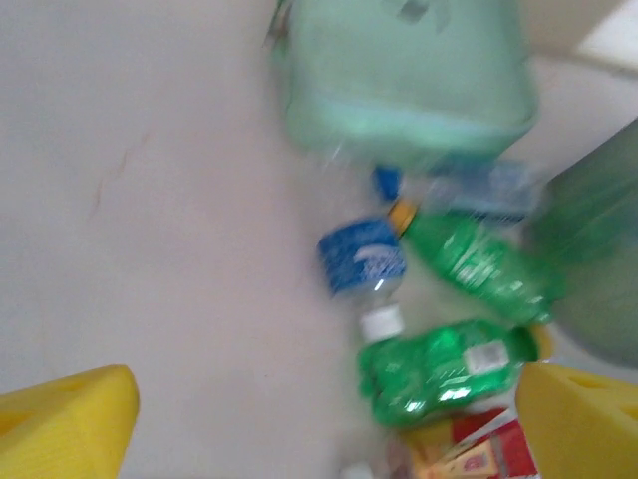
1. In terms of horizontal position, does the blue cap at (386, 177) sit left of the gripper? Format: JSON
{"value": false}
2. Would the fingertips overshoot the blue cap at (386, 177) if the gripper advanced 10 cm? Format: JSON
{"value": false}
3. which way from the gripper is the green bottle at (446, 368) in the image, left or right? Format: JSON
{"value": "right"}
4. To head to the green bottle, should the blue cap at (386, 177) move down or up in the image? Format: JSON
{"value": "down"}
